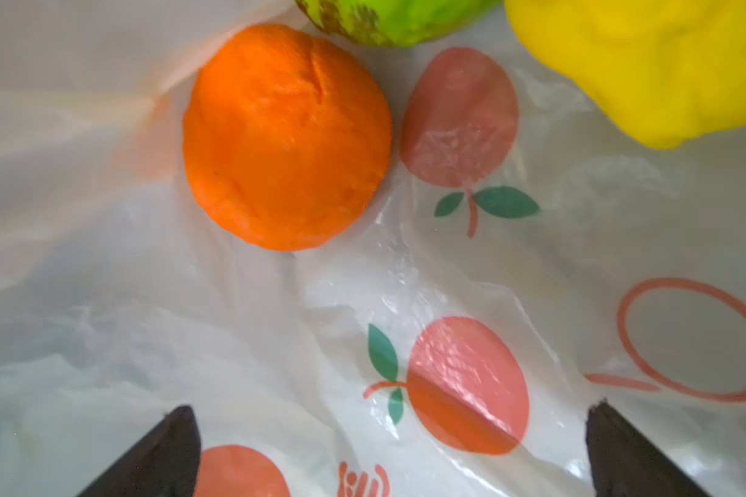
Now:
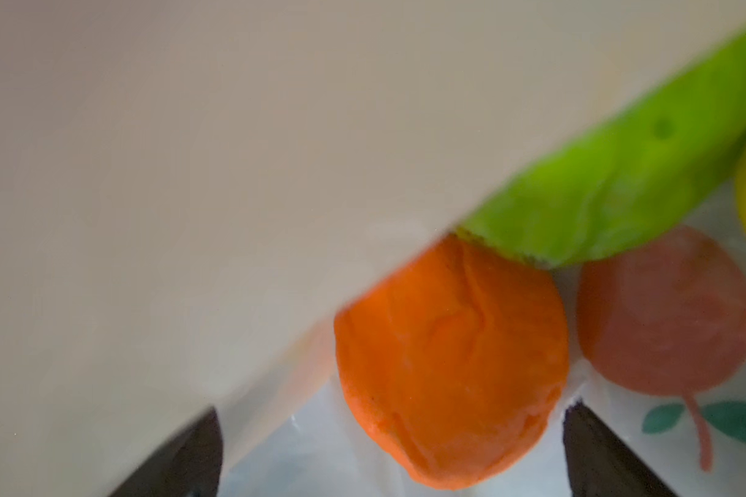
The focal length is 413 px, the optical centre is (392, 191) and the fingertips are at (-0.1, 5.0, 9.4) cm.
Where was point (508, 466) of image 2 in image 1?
[328, 237]
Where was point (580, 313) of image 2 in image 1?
[404, 126]
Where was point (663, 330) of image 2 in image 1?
[456, 136]
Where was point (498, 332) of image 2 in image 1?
[332, 105]
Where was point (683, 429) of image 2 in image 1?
[460, 211]
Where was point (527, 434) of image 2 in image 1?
[346, 204]
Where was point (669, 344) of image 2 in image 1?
[459, 144]
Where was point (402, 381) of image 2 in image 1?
[244, 147]
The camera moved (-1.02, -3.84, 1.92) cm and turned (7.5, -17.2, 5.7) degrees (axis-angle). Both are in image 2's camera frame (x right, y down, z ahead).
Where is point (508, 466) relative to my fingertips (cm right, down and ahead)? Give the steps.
Same point in image 1: (328, 237)
Lens distortion: small
Without the rotation = (328, 237) rotated by (-7.5, 17.2, -5.7) degrees = (461, 293)
Parallax in y = 293 - 466 = -173 px
Pixels from centre = 293 - 191 = 102 px
Depth = (focal length × move down - pixels from centre × move ahead) / parallax = (413 × (-3.84) - 102 × 1.92) / (-173) = (-1585.92 - 195.84) / (-173) = -1781.76 / (-173) = 10.3 cm
Right of the camera ≈ 2.9 cm
Down from the camera ≈ 6.4 cm
Offset = (right, down, depth) - fingertips = (2.9, 6.4, 10.3) - (-0.1, 5.0, 9.4) = (3.0, 1.4, 0.9) cm
Is that point where the fingertips would close? maybe
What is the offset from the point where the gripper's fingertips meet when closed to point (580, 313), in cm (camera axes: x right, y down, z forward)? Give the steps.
Same point in image 1: (404, 126)
Lens distortion: small, but non-square pixels can throw off triangulation
Depth ≈ 12.5 cm
Right of the camera ≈ 5.7 cm
Down from the camera ≈ 3.5 cm
Offset = (right, down, depth) - fingertips = (5.7, 3.5, 12.5) - (-0.1, 5.0, 9.4) = (5.8, -1.5, 3.1) cm
Is that point where the fingertips would close? no
